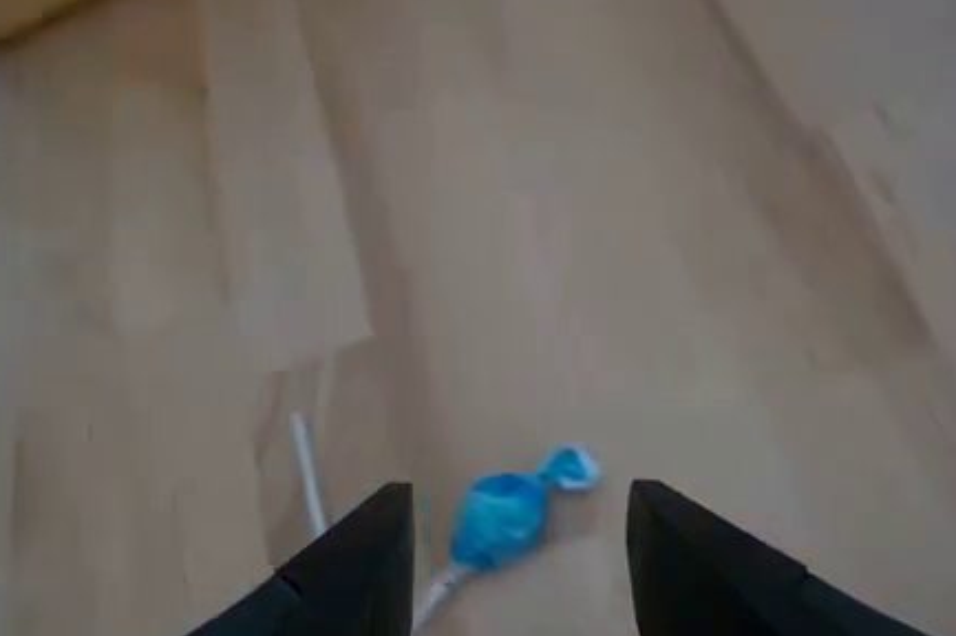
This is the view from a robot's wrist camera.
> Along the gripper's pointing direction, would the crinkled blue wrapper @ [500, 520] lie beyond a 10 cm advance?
no
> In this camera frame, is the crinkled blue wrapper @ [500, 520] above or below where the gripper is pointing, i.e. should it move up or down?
That's a move down.
